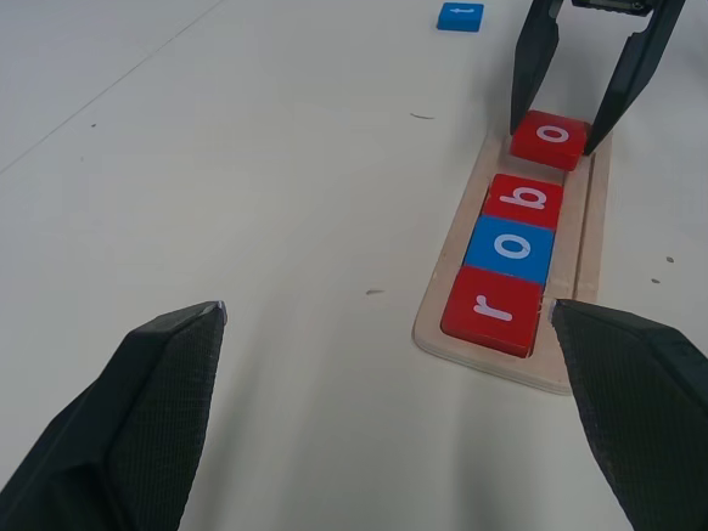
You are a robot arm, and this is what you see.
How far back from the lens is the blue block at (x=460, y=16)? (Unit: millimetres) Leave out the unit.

331

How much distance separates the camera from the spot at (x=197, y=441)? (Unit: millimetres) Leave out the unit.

84

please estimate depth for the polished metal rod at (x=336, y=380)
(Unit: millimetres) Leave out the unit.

Not found.

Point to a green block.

Can't see any green block.

